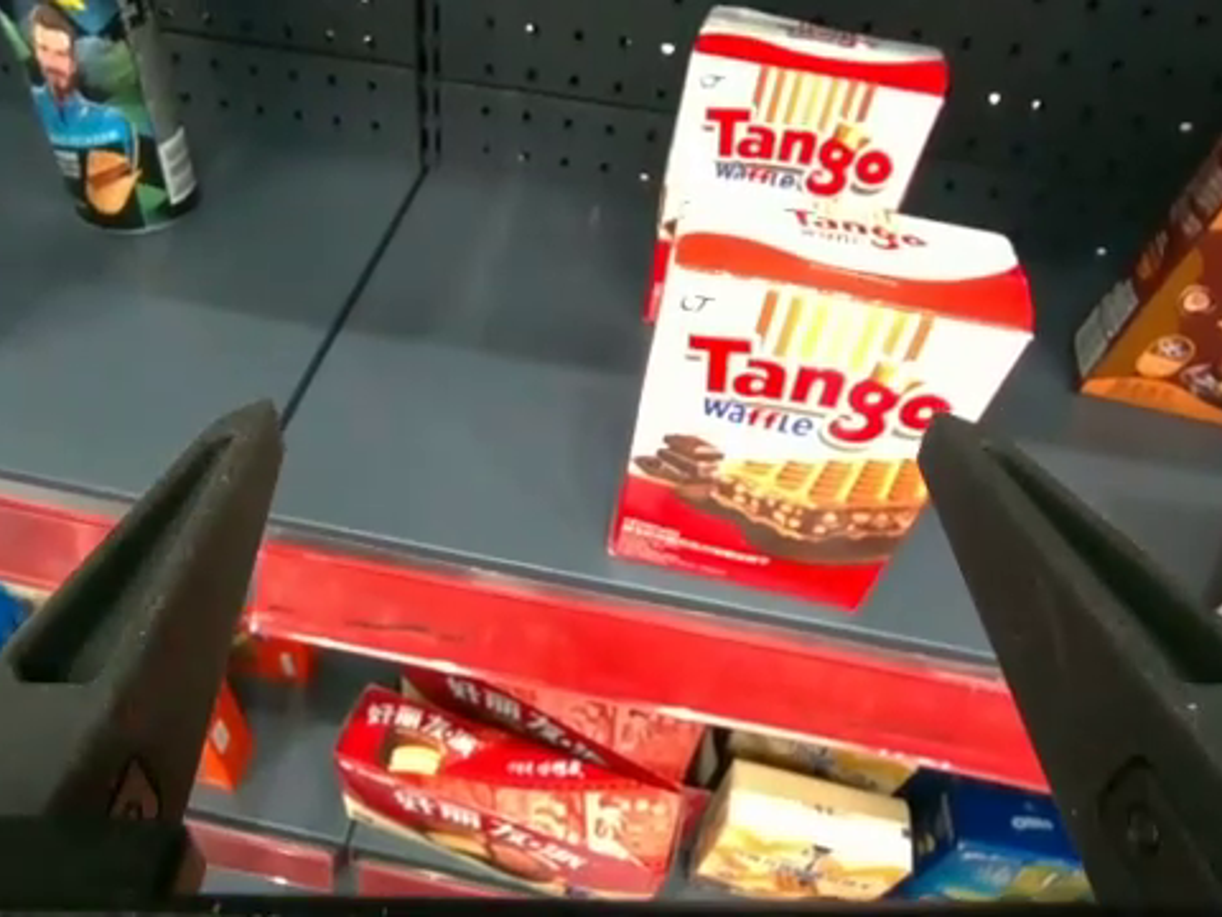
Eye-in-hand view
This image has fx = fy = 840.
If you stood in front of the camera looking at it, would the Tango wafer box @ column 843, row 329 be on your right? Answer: no
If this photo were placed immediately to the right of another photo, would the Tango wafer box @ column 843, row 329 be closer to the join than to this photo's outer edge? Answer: no
